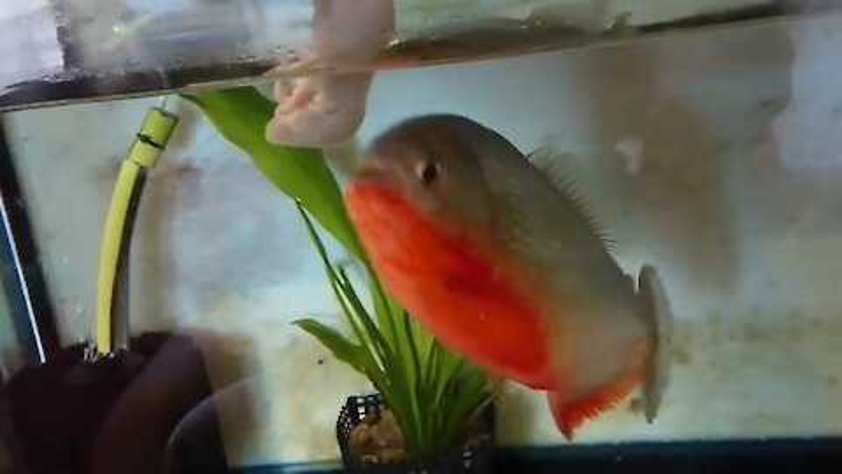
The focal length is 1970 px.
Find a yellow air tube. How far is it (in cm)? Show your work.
Pixel: (123, 230)
Opposite edges: (99, 353), (153, 107)
Size in pixels = √((153 − 99)² + (353 − 107)²) = 252 px
True size ≈ 12.6 cm
Distance = focal length × true size / size in pixels = 1970 × 12.6 / 252 = 98.5 cm
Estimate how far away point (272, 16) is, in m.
0.823
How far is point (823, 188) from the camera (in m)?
0.953
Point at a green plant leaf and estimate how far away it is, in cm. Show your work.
Pixel: (381, 334)
Opposite edges: (227, 92), (455, 439)
Size in pixels = √((455 − 227)² + (439 − 92)²) = 415 px
True size ≈ 19.8 cm
Distance = focal length × true size / size in pixels = 1970 × 19.8 / 415 = 94.0 cm
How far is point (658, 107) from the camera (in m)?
0.953
